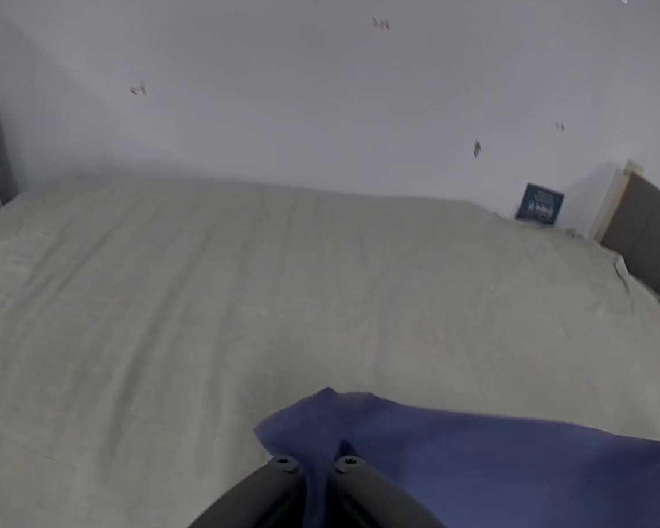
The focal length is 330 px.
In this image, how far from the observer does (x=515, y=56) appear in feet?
2.310

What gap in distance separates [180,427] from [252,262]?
1.026 ft

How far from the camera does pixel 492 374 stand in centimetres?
40.7

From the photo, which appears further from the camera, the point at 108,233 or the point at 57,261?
the point at 108,233

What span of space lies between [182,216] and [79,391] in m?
0.445

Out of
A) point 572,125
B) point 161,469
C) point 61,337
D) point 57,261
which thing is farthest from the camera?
point 572,125

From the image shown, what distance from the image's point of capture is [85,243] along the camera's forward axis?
1.750 feet

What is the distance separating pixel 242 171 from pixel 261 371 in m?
0.689

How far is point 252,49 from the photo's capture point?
28.00 inches

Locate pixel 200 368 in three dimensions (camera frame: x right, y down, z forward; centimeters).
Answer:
(-15.5, 12.3, 35.5)

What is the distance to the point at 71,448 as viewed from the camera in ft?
0.773

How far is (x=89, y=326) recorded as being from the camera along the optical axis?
373mm

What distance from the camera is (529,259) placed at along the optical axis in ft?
2.313

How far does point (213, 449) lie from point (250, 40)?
0.876m

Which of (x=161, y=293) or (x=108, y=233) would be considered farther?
(x=108, y=233)

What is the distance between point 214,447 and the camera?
0.280 metres

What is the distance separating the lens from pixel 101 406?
0.285m

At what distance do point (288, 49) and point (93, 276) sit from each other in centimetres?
69.1

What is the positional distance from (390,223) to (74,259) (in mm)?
670

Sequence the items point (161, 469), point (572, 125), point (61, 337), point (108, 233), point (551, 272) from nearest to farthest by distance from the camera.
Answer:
point (161, 469)
point (61, 337)
point (108, 233)
point (551, 272)
point (572, 125)

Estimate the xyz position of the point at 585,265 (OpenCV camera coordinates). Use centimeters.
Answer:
(73.4, -1.6, 75.1)

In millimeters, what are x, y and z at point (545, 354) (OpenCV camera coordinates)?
(360, 141, 452)

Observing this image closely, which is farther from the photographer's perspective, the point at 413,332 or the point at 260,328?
the point at 413,332
